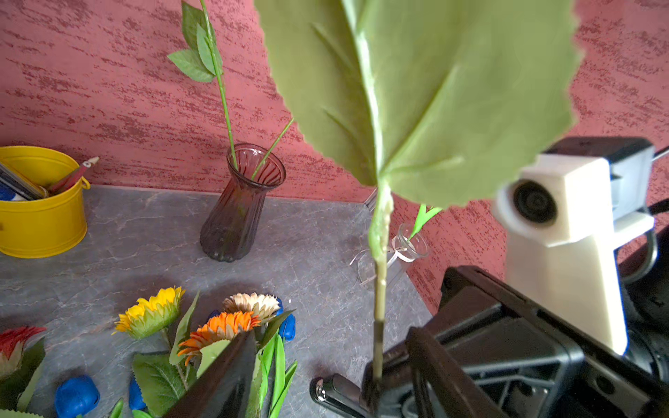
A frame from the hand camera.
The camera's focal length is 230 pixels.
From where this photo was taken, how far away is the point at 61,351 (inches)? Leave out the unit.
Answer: 11.5
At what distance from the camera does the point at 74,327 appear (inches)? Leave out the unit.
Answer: 12.2
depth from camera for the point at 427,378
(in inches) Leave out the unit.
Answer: 3.1
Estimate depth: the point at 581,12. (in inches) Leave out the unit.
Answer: 20.6
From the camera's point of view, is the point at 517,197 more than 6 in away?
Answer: No
